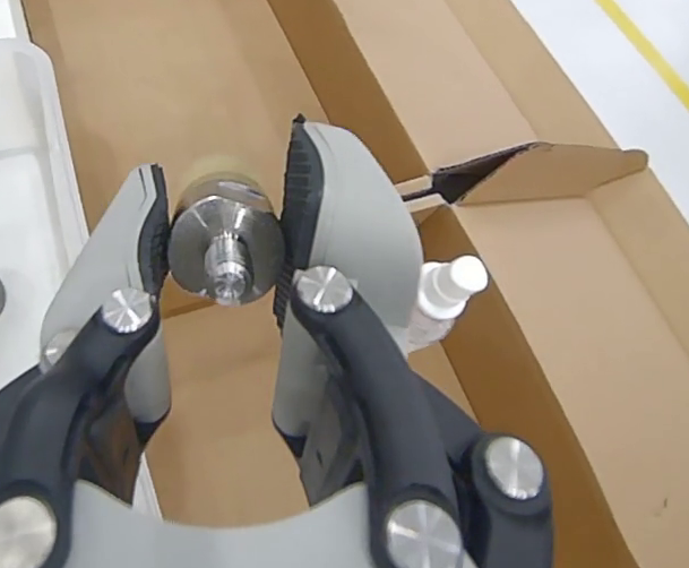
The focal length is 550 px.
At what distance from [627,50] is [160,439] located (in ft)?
6.198

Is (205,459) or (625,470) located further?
(625,470)

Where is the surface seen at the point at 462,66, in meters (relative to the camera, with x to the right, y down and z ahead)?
(0.103, -0.187, 0.463)

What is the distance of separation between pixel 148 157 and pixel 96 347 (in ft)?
1.000

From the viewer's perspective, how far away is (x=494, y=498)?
0.078 metres

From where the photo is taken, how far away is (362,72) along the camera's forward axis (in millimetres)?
367

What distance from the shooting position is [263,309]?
35.1 centimetres

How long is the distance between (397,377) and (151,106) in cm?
34.8

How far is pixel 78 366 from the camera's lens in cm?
7.8

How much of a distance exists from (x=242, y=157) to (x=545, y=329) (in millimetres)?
223

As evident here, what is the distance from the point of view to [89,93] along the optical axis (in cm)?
35.1

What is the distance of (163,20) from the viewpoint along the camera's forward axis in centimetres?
39.1

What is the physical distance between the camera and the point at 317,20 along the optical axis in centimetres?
39.1

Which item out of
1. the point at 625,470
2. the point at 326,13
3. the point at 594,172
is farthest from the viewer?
the point at 594,172

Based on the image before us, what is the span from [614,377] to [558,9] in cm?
164.7

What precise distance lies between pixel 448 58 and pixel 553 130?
12.4cm

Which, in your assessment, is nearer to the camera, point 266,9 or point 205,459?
point 205,459

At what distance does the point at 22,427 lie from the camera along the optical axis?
69mm

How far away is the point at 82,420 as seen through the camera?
74 mm

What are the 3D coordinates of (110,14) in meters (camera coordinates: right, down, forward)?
(-0.185, -0.211, 0.376)

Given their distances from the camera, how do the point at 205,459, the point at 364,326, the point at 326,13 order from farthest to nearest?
the point at 326,13 > the point at 205,459 > the point at 364,326

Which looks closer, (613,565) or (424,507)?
(424,507)

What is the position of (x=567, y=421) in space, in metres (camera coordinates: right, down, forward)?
(0.114, 0.070, 0.321)
